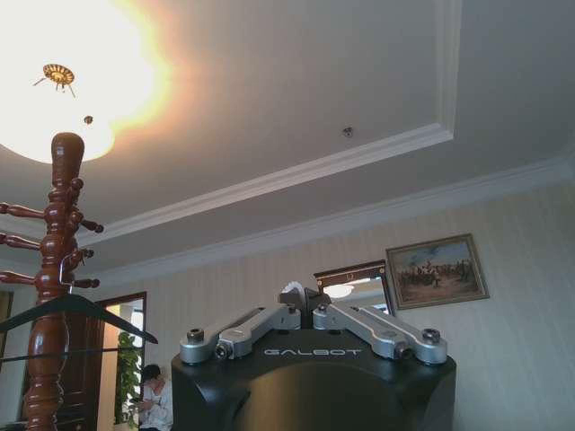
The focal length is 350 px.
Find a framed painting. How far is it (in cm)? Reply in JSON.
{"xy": [434, 273], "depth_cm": 333.9}
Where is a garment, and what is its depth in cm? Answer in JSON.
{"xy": [158, 417], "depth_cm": 374.8}
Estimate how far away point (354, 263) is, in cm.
368.4
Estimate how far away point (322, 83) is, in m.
2.170
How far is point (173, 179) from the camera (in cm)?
309.5
